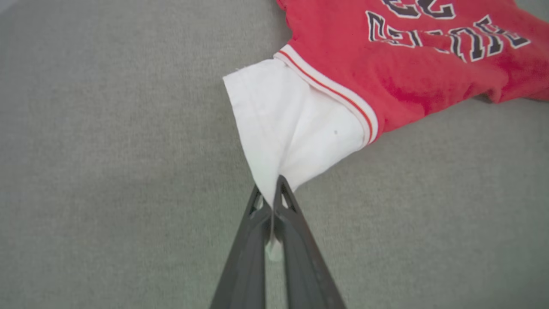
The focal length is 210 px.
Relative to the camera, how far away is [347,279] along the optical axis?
16.9cm

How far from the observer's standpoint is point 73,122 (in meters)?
0.188

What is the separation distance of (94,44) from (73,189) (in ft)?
0.492

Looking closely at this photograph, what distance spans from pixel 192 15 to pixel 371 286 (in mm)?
312

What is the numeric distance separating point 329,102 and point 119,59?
0.211m

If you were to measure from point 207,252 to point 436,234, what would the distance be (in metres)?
0.195

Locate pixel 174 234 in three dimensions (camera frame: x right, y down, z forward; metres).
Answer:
(-0.079, 0.069, 0.167)

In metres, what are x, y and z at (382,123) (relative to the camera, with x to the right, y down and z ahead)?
(0.079, -0.018, 0.152)

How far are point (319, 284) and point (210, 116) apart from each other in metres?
0.168

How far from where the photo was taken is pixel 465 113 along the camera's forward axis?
0.667 feet

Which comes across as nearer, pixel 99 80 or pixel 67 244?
pixel 67 244

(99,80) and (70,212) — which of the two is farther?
(99,80)

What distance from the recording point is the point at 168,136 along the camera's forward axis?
0.186 meters

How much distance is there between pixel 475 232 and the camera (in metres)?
0.181

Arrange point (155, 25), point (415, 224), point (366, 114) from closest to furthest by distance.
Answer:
point (366, 114)
point (415, 224)
point (155, 25)

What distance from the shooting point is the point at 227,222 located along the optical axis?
171 millimetres

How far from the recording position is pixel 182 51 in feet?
0.690

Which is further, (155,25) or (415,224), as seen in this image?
(155,25)

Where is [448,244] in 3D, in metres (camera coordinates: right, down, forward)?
(0.153, 0.085, 0.178)

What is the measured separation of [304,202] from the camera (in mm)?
178

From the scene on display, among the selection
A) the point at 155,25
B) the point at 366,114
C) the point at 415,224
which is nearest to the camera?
the point at 366,114

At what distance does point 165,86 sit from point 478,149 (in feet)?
1.005

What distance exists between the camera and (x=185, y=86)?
0.199 meters
